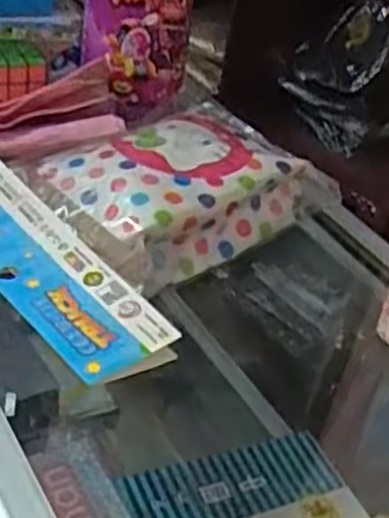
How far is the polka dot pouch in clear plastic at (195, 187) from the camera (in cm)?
61.3
